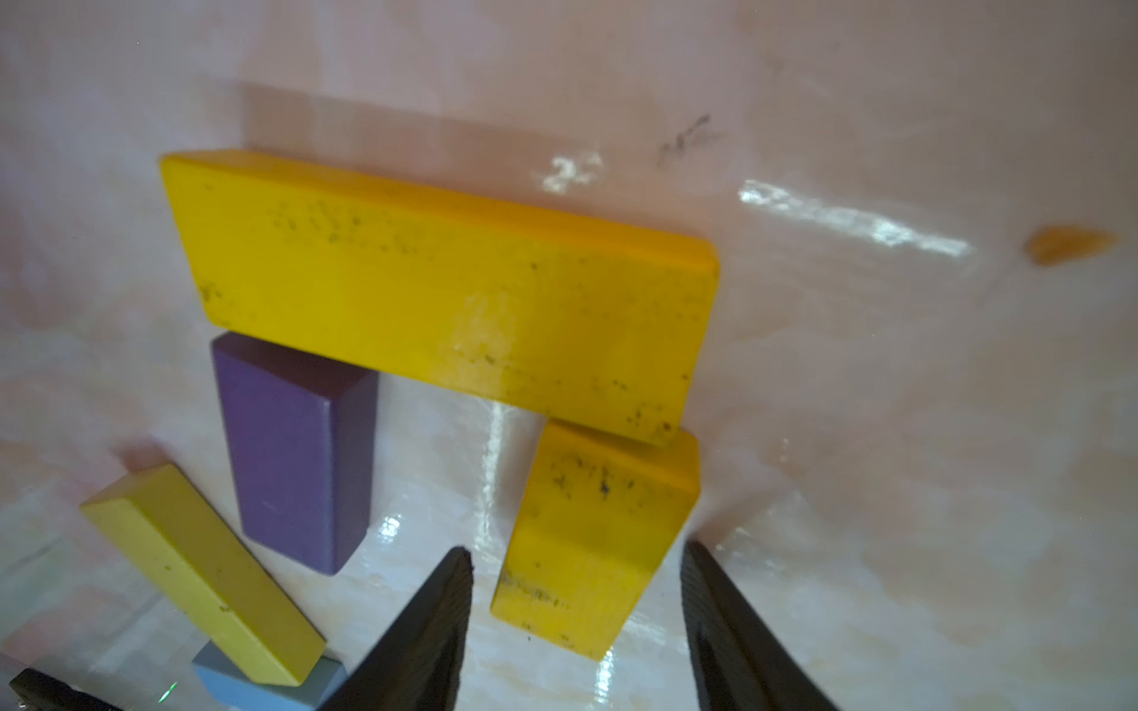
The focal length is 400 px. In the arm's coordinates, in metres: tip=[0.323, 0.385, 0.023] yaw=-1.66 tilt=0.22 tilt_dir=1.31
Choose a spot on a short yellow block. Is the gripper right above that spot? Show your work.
Short yellow block: pixel (597, 529)
Where the gripper would land: (570, 574)
Gap right in the image ≈ 0.006 m
Gap up in the image ≈ 0.022 m
Image right, in the arm's axes = (cos(yaw), sin(yaw)) = (cos(-1.66), sin(-1.66)) = (-0.089, -0.996)
Image up, in the arm's axes = (-sin(yaw), cos(yaw)) = (0.996, -0.089)
Move = gap right × image right + gap up × image up = 0.006 × (-0.089, -0.996) + 0.022 × (0.996, -0.089) = (0.021, -0.008) m
Target = tip + move = (0.323, 0.385) + (0.021, -0.008) = (0.344, 0.377) m
Length of the move = √(0.021² + (-0.008)²) = 0.022 m
Lined up (within 0.02 m)? 0.022 ≥ 0.02, so no
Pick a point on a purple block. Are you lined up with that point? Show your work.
Purple block: pixel (289, 449)
Where the gripper would land: (570, 574)
Gap right in the image ≈ -0.064 m
Gap up in the image ≈ 0.028 m
Image right, in the arm's axes = (cos(yaw), sin(yaw)) = (cos(-1.66), sin(-1.66)) = (-0.089, -0.996)
Image up, in the arm's axes = (-sin(yaw), cos(yaw)) = (0.996, -0.089)
Move = gap right × image right + gap up × image up = -0.064 × (-0.089, -0.996) + 0.028 × (0.996, -0.089) = (0.034, 0.061) m
Target = tip + move = (0.323, 0.385) + (0.034, 0.061) = (0.357, 0.446) m
Length of the move = √(0.034² + 0.061²) = 0.070 m
Lined up (within 0.02 m)? 0.070 ≥ 0.02, so no
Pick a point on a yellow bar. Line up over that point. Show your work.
Yellow bar: pixel (443, 289)
Where the gripper would land: (570, 574)
Gap right in the image ≈ -0.020 m
Gap up in the image ≈ 0.066 m
Image right, in the arm's axes = (cos(yaw), sin(yaw)) = (cos(-1.66), sin(-1.66)) = (-0.089, -0.996)
Image up, in the arm's axes = (-sin(yaw), cos(yaw)) = (0.996, -0.089)
Move = gap right × image right + gap up × image up = -0.020 × (-0.089, -0.996) + 0.066 × (0.996, -0.089) = (0.068, 0.014) m
Target = tip + move = (0.323, 0.385) + (0.068, 0.014) = (0.391, 0.399) m
Length of the move = √(0.068² + 0.014²) = 0.069 m
Lined up to begin with (within 0.02 m)? 0.069 ≥ 0.02, so no
